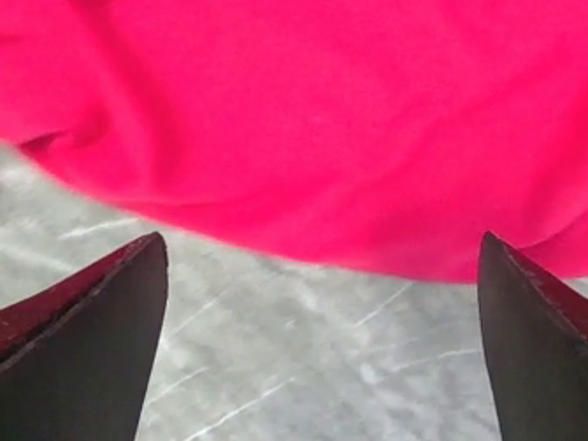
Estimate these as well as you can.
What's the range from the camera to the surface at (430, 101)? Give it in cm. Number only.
23.1
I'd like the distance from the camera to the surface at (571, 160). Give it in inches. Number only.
8.8
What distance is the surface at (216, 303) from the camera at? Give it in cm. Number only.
26.9
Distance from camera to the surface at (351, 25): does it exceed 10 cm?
yes
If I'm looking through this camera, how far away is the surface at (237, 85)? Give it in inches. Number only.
9.3
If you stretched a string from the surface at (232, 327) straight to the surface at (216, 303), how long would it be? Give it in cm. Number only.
1.2
